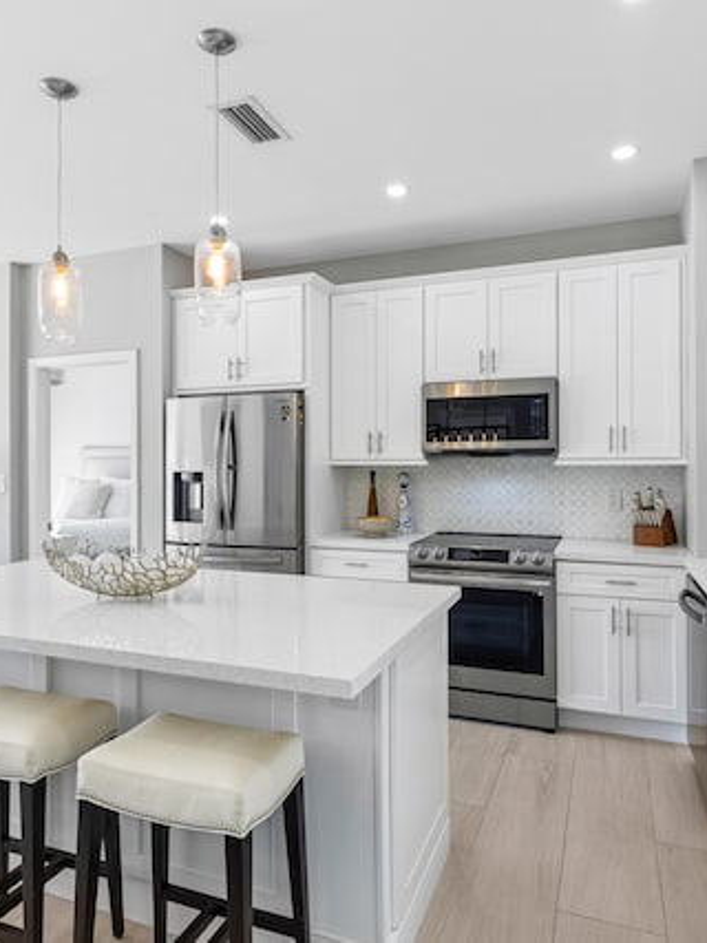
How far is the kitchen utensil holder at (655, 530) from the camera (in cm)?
362.1
